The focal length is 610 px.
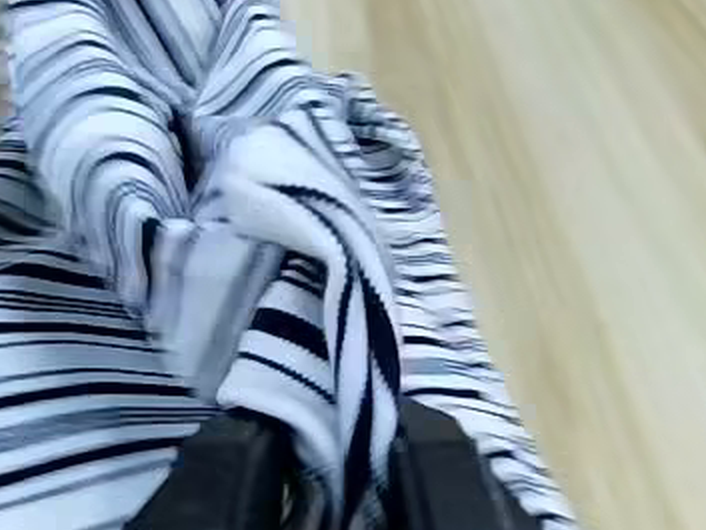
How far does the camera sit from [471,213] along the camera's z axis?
0.756 feet

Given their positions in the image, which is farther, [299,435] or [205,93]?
[205,93]

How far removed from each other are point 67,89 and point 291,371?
11.8 centimetres

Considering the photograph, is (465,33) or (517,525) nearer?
(517,525)

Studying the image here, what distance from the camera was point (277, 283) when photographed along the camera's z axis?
0.295 ft

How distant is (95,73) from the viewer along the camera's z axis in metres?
0.167

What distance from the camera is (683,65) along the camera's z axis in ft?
1.135

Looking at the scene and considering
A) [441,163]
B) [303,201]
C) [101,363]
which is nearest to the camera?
[303,201]

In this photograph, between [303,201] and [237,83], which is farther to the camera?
[237,83]

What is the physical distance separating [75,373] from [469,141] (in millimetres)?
181

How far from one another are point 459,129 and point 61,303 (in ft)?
0.575

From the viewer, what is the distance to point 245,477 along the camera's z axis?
66 millimetres

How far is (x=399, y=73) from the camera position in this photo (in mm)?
289

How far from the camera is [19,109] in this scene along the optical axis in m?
0.162

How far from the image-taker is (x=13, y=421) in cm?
13.3

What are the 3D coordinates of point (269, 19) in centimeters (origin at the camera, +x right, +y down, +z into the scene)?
(-2.5, -7.1, 19.4)

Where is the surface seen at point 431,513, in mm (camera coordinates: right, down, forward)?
(8, 26, 62)

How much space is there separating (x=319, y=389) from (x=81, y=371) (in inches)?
3.54

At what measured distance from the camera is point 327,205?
0.094 metres

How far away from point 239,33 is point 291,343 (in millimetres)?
138

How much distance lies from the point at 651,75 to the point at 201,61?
239 mm

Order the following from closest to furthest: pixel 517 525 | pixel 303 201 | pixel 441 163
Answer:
pixel 517 525, pixel 303 201, pixel 441 163

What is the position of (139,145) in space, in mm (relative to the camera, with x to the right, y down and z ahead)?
(-51, -28, 152)
